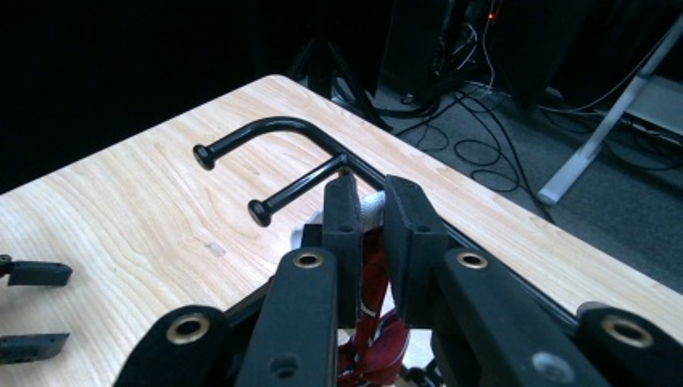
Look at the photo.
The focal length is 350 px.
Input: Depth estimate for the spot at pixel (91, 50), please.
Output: about 79.5 centimeters
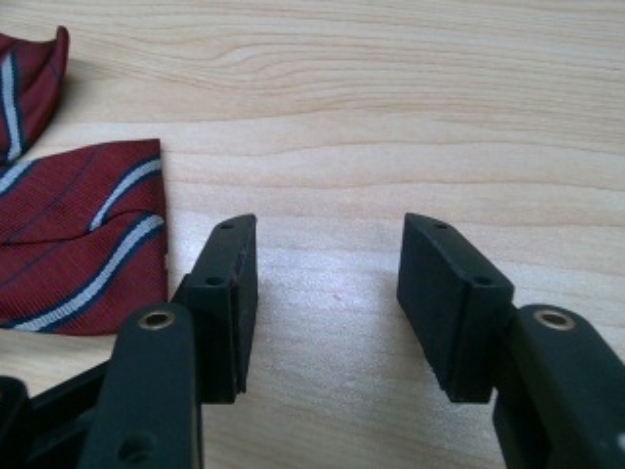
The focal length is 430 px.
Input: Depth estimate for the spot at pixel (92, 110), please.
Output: about 14.3 centimeters
